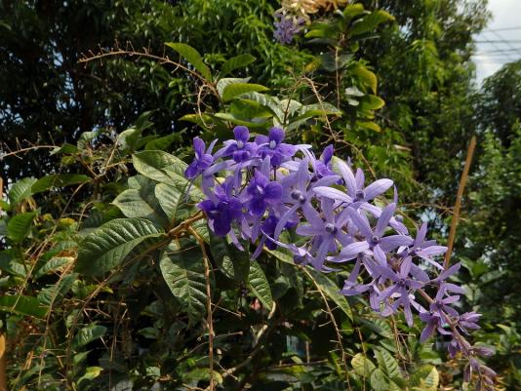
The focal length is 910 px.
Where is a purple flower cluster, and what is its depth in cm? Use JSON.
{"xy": [332, 229], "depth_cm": 49.3}
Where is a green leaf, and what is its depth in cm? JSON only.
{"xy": [113, 244], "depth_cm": 53.4}
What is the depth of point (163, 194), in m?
0.560
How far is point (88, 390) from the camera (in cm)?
70.5
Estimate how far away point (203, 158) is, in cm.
51.5
